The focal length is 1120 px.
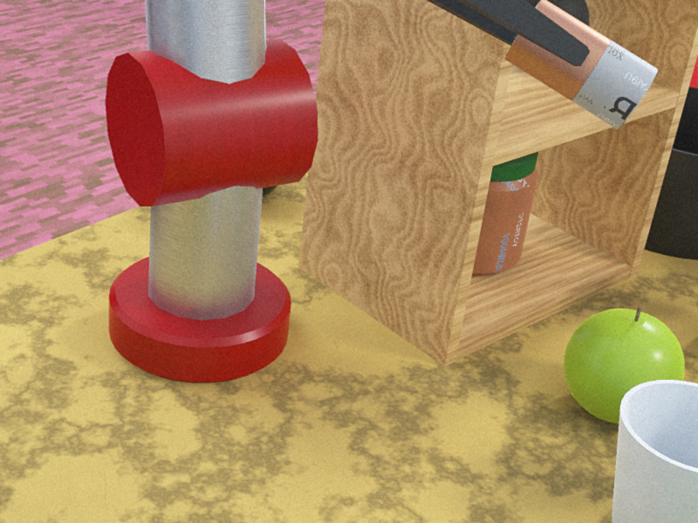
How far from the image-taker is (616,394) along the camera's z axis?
2.312 feet

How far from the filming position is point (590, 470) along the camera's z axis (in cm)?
69.7

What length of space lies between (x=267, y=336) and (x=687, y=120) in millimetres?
532

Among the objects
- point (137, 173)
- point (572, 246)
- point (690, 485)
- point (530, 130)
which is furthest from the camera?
point (572, 246)

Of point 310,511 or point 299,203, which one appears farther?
point 299,203

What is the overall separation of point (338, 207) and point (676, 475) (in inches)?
12.83

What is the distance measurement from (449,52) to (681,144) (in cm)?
45.9

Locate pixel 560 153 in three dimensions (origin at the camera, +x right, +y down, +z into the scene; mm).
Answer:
(176, -89, 933)

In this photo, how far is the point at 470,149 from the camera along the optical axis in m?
0.705

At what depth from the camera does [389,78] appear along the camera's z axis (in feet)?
2.433

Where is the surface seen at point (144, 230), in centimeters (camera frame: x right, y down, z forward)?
(-16.3, -2.5, 89.6)

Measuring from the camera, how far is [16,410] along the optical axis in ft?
2.250

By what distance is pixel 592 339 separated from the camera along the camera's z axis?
2.349 ft

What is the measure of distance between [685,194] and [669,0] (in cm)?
17.8

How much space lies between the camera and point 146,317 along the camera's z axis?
72.6 cm

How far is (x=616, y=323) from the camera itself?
2.354 feet

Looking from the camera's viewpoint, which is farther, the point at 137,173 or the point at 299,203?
the point at 299,203

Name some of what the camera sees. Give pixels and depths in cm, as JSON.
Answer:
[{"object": "battery", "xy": [597, 78], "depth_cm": 40.4}]
